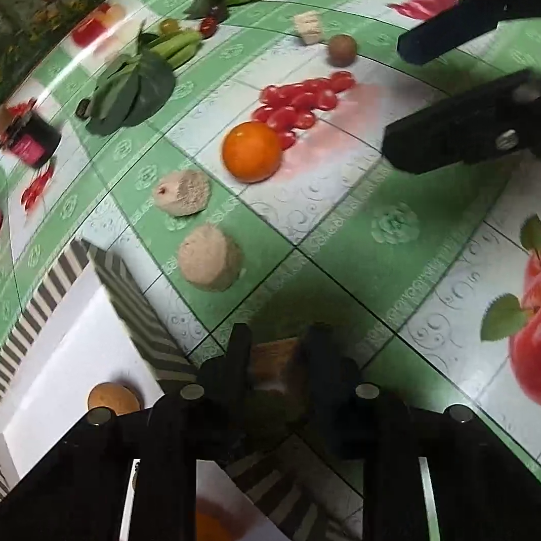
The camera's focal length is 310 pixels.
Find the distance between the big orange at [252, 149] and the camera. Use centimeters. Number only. 14.7
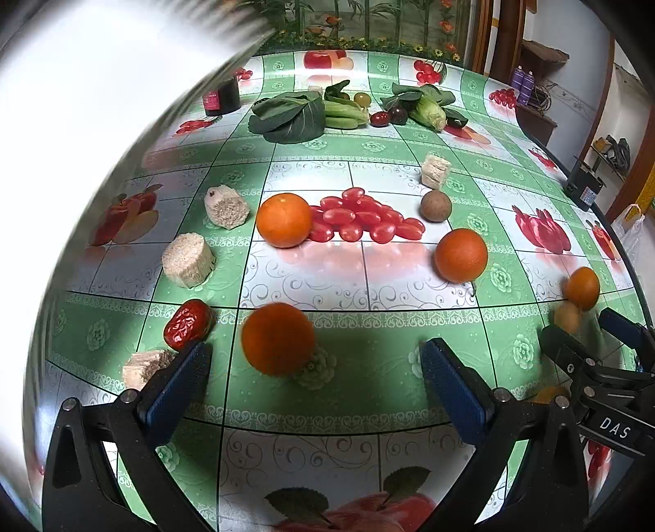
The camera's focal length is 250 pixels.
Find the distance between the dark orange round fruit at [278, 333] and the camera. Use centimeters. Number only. 9.3
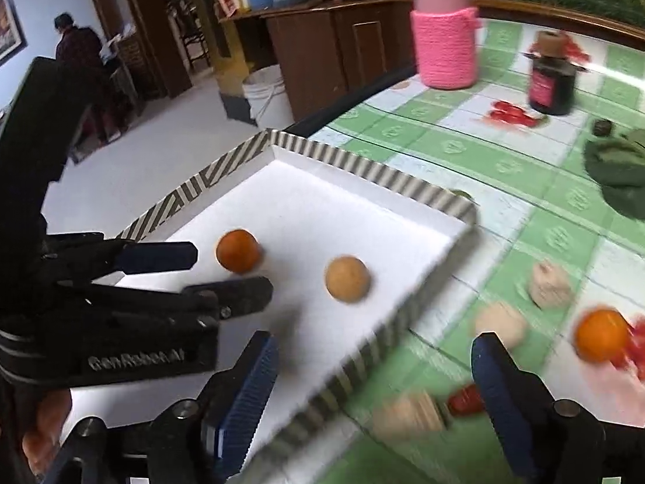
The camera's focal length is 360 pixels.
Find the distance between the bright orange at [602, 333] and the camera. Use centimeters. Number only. 15.4
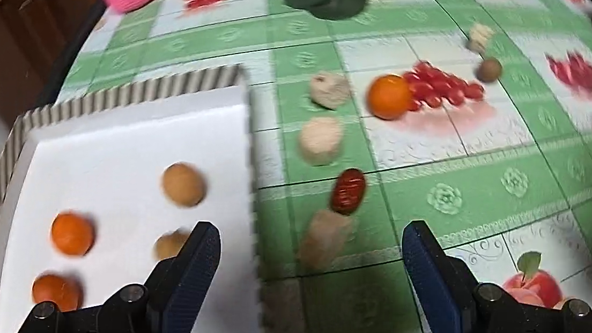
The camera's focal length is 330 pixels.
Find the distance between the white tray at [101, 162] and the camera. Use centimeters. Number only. 21.9
